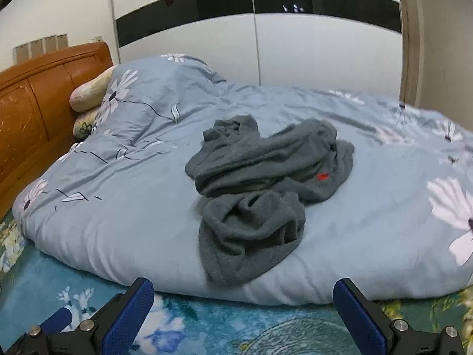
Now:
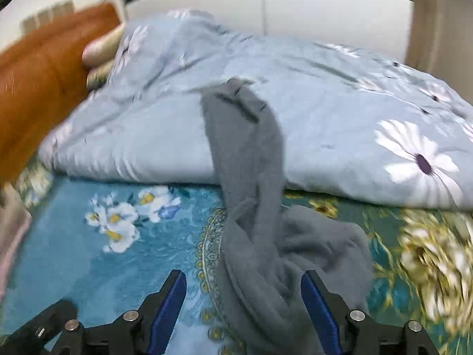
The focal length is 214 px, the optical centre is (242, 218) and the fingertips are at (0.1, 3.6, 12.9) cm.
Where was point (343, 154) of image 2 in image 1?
[408, 243]
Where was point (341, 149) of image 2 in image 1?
[404, 237]
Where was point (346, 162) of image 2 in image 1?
[414, 253]
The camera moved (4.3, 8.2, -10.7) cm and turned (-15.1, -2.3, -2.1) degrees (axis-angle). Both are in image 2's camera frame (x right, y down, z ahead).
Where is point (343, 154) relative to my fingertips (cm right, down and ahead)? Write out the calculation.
In image 1: (408, 243)
Lens distortion: too large to triangulate
Depth by eye ≈ 28.6 cm
Right of the camera ≈ 15.2 cm
Down from the camera ≈ -9.7 cm
From the fingertips = (right, down, depth) - fingertips = (15.2, -9.7, 28.6) - (0.1, 3.6, 12.9) = (15.1, -13.3, 15.7) cm
Between the fingers? no
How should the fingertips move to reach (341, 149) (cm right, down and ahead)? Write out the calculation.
In image 1: (404, 237)
Lens distortion: too large to triangulate
Depth by eye ≈ 29.1 cm
Right of the camera ≈ 15.2 cm
Down from the camera ≈ -10.6 cm
From the fingertips = (right, down, depth) - fingertips = (15.2, -10.6, 29.1) - (0.1, 3.6, 12.9) = (15.1, -14.2, 16.2) cm
Between the fingers? no
